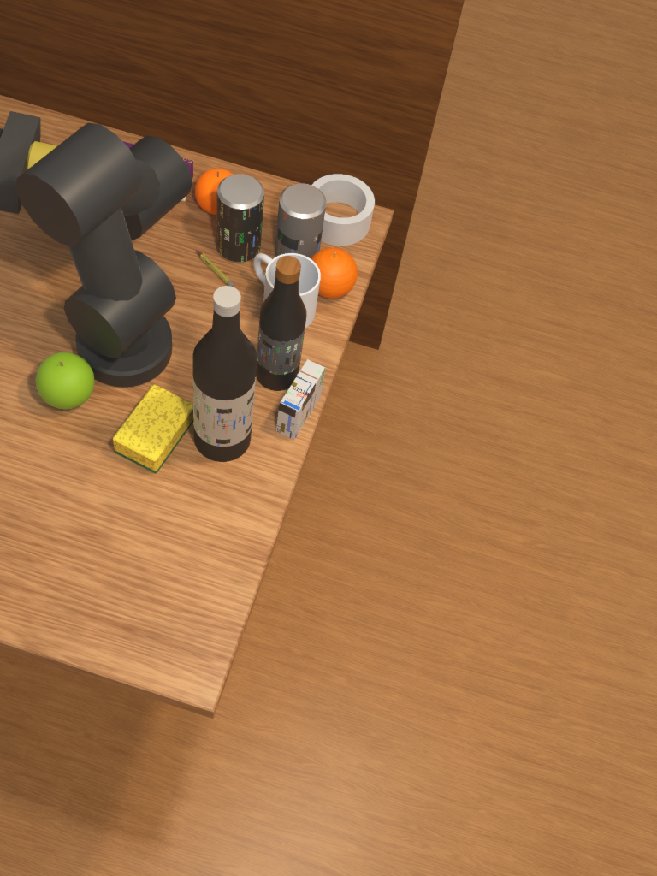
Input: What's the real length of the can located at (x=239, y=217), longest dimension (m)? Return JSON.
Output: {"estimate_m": 0.13}
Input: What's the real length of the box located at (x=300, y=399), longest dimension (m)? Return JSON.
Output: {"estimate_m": 0.10}
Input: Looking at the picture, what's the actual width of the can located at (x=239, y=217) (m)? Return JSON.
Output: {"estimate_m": 0.06}
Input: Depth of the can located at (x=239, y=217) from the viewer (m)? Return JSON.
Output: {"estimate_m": 1.50}
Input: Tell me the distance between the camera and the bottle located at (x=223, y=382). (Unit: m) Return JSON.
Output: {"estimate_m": 1.26}
